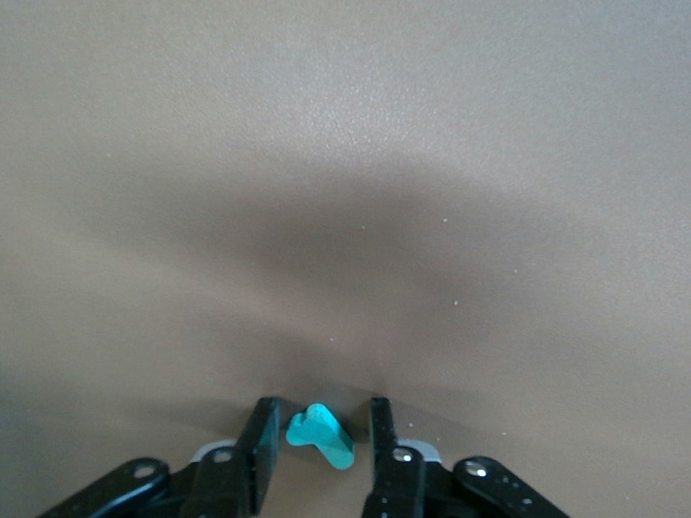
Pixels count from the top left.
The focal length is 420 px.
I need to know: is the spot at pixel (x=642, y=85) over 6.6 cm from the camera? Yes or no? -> yes
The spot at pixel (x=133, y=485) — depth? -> 10.2 cm
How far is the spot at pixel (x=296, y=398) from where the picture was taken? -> 15.4 cm
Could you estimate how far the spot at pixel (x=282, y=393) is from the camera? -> 15.4 cm
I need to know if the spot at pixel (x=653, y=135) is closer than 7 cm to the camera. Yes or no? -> no
